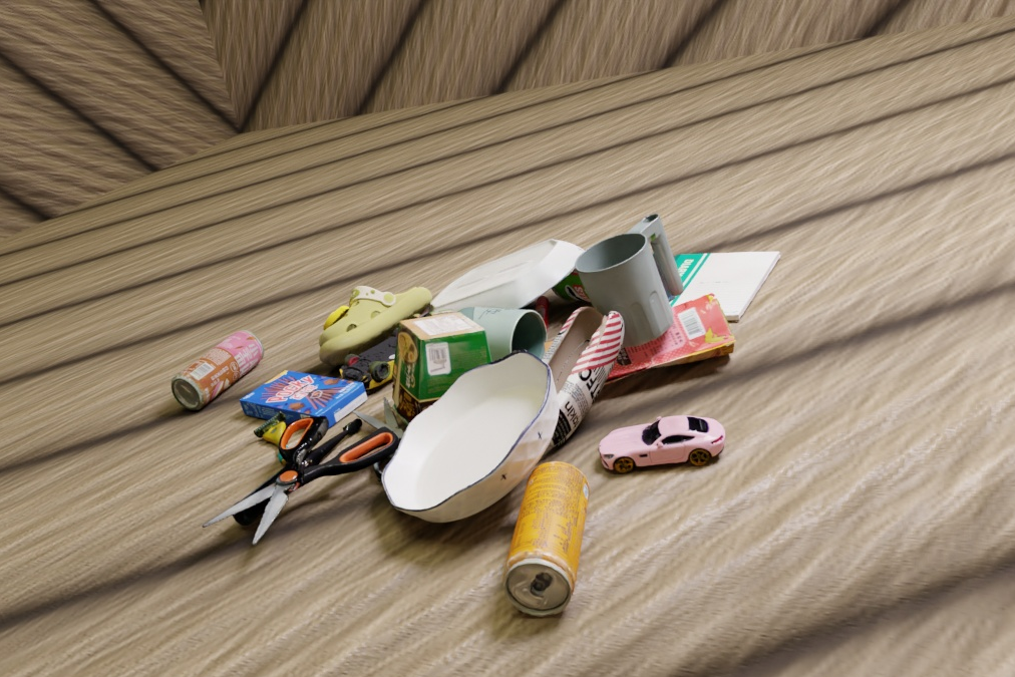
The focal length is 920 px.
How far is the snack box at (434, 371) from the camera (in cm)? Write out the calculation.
Edges: (410, 318), (410, 420)
Actual span across the line of sight ≈ 11.7 cm
Span in pixels = 420 - 318 = 102 px
Distance from the camera = focal length × actual span / span in pixels = 920 × 11.7 / 102 = 105.5 cm
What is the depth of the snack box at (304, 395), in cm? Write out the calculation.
Edges: (244, 395), (358, 408)
Actual span across the line of sight ≈ 14.8 cm
Span in pixels = √((358 - 244)² + (408 - 395)²) = 115 px
Distance from the camera = focal length × actual span / span in pixels = 920 × 14.8 / 115 = 118.4 cm
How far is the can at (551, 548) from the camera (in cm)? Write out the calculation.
Edges: (567, 463), (529, 615)
Actual span across the line of sight ≈ 13.4 cm
Span in pixels = √((567 - 529)² + (615 - 463)²) = 157 px
Distance from the camera = focal length × actual span / span in pixels = 920 × 13.4 / 157 = 78.5 cm
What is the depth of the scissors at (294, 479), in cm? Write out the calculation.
Edges: (203, 524), (364, 421)
Actual span across the line of sight ≈ 20.3 cm
Span in pixels = √((364 - 203)² + (524 - 421)²) = 191 px
Distance from the camera = focal length × actual span / span in pixels = 920 × 20.3 / 191 = 97.8 cm
